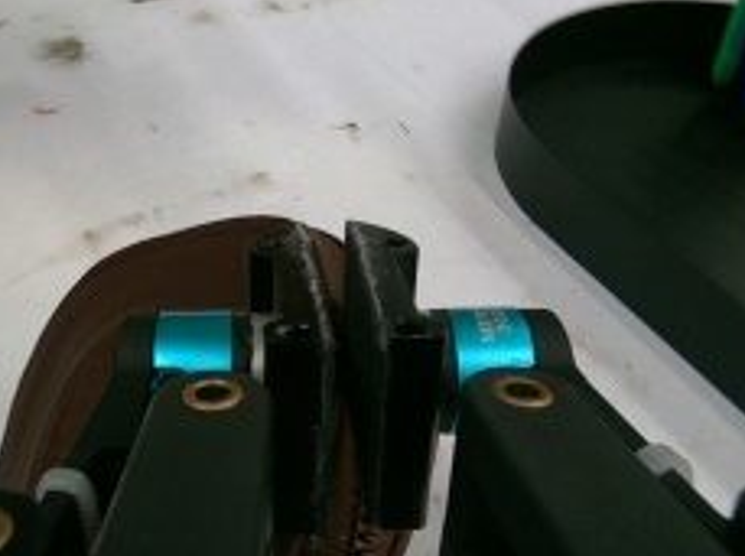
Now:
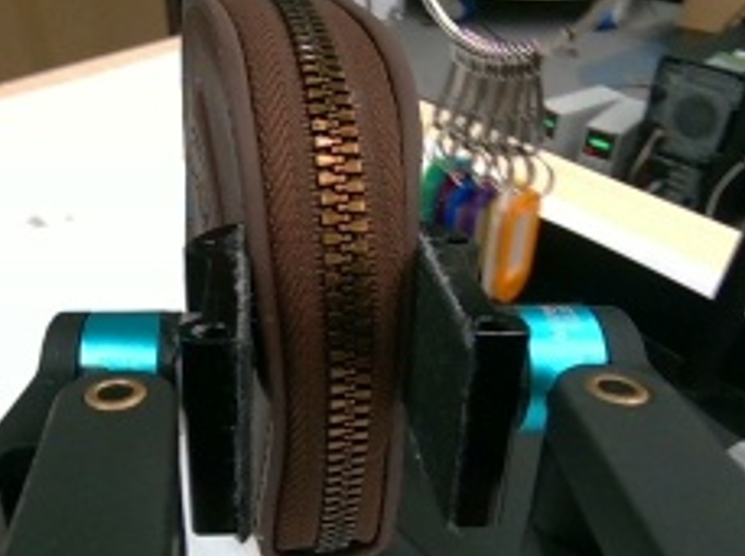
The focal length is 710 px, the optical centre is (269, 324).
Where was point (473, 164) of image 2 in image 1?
out of view
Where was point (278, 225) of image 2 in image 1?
moved
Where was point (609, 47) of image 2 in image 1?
out of view
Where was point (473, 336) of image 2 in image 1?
on the gripper
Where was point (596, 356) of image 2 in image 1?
on the gripper
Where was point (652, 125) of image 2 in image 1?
out of view
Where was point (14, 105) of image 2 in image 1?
out of view
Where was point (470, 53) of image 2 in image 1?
out of view
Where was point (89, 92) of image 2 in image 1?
out of view
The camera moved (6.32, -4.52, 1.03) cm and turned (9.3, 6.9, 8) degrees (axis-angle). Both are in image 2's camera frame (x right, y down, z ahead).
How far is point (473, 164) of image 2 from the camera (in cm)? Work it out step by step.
In image 1: out of view, so can't triangulate
Depth ≈ 27.2 cm
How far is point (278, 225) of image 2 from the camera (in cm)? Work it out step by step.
In image 1: it moved, so can't triangulate
Depth ≈ 9.5 cm
